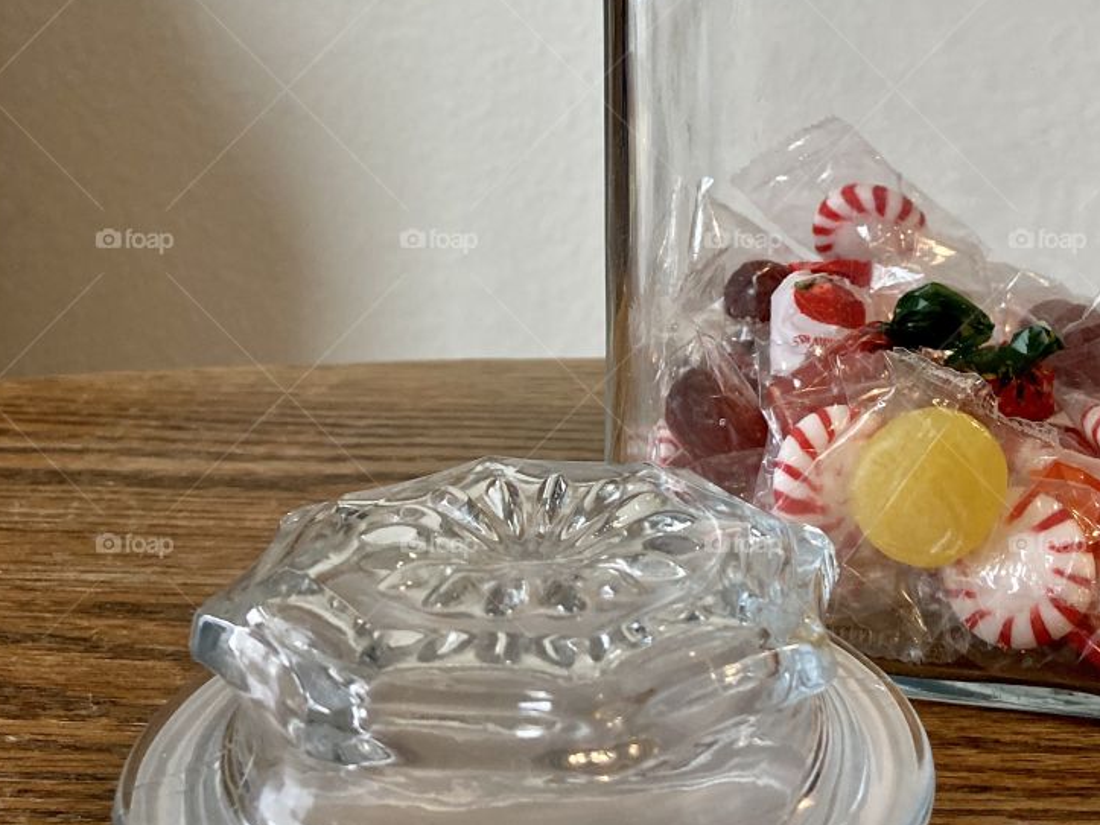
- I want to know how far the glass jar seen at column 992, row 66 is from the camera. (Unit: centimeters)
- Approximately 45cm.
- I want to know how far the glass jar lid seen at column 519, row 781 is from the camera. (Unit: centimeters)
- Approximately 31cm.
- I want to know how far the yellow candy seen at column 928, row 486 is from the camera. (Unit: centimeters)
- Approximately 39cm.
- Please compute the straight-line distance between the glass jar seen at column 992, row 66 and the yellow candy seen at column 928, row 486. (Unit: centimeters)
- Approximately 9cm.
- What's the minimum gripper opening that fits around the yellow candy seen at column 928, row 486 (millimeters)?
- Approximately 23mm.
